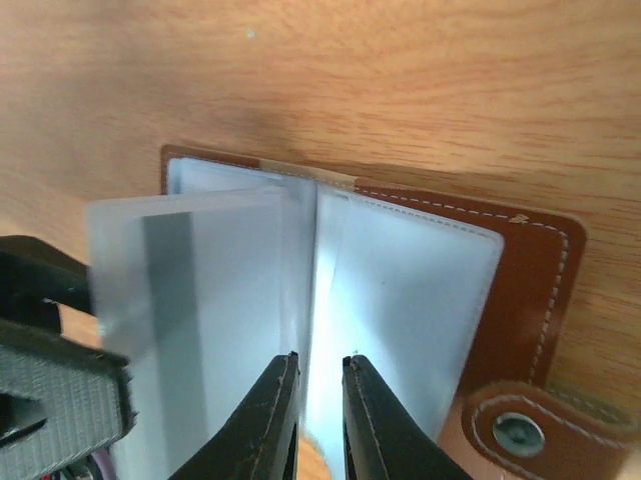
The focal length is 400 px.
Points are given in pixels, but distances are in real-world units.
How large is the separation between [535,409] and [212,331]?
0.082 m

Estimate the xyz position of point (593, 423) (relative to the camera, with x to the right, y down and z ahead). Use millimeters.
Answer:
(55, 37, 78)

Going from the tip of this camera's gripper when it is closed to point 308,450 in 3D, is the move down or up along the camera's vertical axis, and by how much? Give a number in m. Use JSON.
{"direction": "down", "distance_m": 0.049}

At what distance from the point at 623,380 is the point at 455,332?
37 mm

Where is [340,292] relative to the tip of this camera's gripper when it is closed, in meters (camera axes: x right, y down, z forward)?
(0.006, -0.016, 0.030)

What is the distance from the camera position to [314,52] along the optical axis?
122 mm

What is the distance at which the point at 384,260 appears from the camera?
114 millimetres

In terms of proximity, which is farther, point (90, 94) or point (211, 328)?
point (90, 94)

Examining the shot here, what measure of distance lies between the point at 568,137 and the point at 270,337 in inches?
3.95

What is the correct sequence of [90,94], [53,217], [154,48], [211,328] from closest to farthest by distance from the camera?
1. [211,328]
2. [154,48]
3. [90,94]
4. [53,217]

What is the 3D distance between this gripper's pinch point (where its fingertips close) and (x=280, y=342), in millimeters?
41

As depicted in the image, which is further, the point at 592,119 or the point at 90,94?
the point at 90,94

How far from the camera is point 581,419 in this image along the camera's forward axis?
77 millimetres

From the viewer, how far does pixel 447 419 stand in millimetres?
109

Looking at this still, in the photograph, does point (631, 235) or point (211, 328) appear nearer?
point (631, 235)

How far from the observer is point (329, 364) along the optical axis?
0.133 meters

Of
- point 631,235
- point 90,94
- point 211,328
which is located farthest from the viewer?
point 90,94

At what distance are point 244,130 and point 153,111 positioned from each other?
61mm

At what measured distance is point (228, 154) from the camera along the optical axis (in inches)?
6.03

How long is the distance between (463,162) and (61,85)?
0.241 metres

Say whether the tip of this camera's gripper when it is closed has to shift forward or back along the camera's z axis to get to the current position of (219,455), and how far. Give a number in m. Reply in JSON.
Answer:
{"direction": "back", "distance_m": 0.041}

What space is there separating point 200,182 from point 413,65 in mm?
96

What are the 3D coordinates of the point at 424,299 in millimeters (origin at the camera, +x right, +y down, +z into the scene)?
(29, 17, 107)

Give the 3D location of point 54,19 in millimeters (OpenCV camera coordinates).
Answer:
(-150, -124, 222)

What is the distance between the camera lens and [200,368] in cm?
11.3

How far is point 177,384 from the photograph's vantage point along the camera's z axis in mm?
110

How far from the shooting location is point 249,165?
0.481 ft
